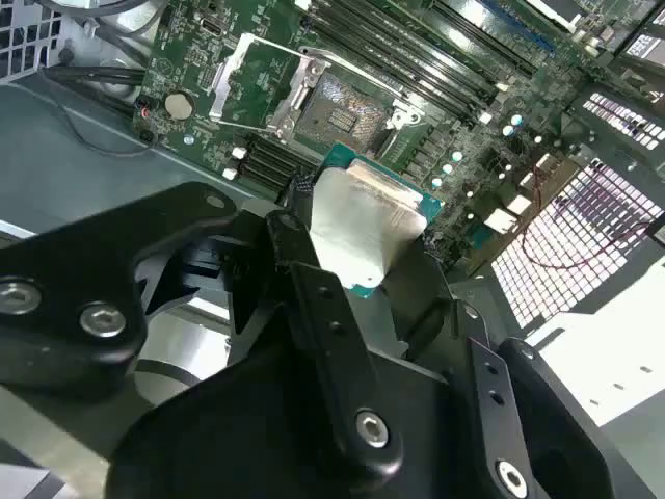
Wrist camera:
distance from camera to the point at (71, 176)? Tell me briefly. It's about 25.8 centimetres away.
From the point at (485, 274), how far is the point at (452, 162)? Tell me briefly. Around 9.8 centimetres.
Does the point at (293, 402) appear closer to the camera than the point at (485, 274) in this picture? Yes
How far does the point at (452, 162) lie from the point of view of this shot? Tell me briefly. That's 33.3 centimetres.
